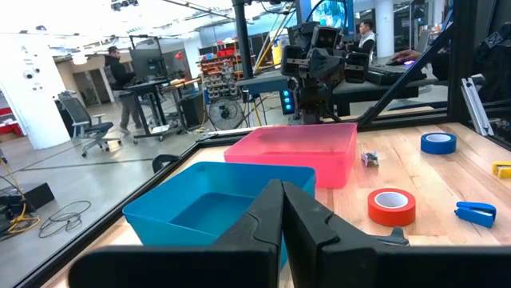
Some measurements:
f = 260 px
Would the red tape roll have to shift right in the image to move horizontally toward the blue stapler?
yes
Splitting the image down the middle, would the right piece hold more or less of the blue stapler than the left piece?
more
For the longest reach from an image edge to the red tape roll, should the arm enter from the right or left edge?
left
